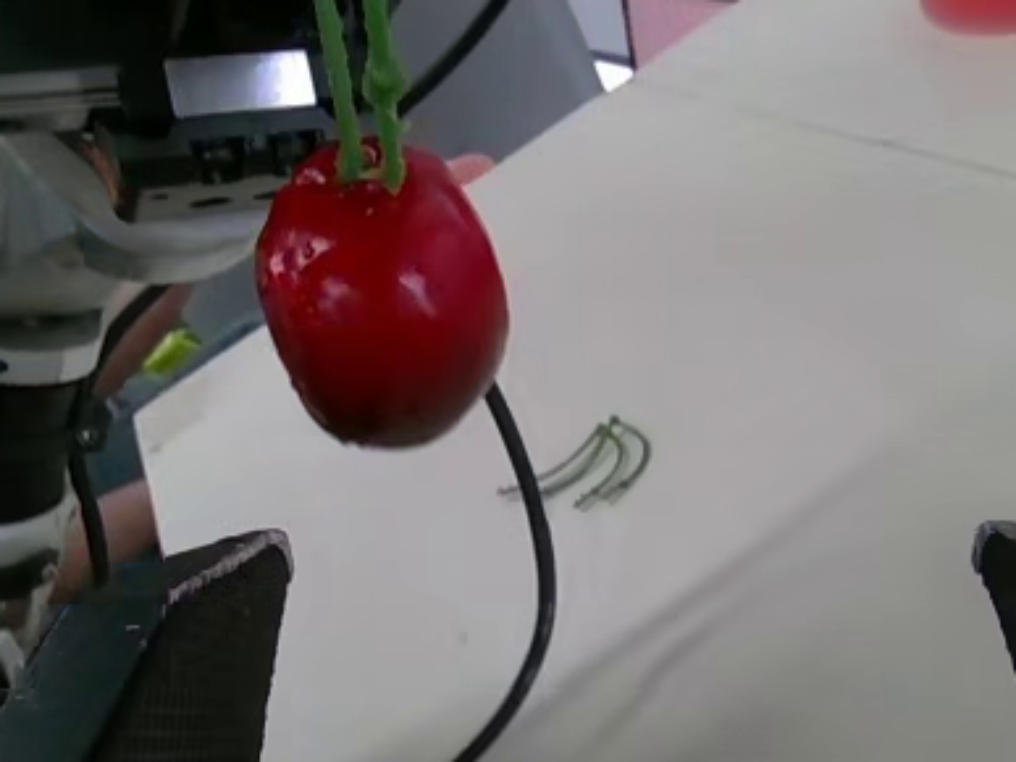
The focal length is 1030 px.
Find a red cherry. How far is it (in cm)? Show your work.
Position in the image: (381, 295)
Opposite edges: (324, 147), (440, 435)
Span in pixels = √((440 - 324)² + (435 - 147)²) = 310 px
Physical span ≈ 3.3 cm
Distance from the camera = focal length · physical span / span in pixels = 1030 · 3.3 / 310 = 11.0 cm
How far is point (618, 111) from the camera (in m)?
0.682
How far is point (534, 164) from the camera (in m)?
0.688
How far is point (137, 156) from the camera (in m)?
0.129
